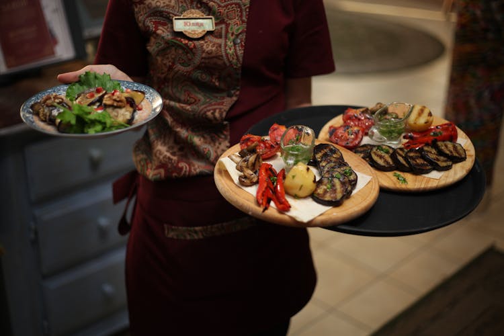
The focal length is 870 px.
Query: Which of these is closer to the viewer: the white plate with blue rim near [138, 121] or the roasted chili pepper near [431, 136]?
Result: The white plate with blue rim, I think.
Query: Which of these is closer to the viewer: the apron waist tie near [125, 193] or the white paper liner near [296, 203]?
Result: The white paper liner, I think.
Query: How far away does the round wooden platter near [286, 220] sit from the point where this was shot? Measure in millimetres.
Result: The round wooden platter near [286, 220] sits about 1355 mm away.
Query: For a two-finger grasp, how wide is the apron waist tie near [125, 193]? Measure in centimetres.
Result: It measures about 4.5 cm.
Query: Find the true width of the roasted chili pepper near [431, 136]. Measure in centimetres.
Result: Approximately 2.9 cm.
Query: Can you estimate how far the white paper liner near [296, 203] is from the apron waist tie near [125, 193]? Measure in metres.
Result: About 0.578 m apart.
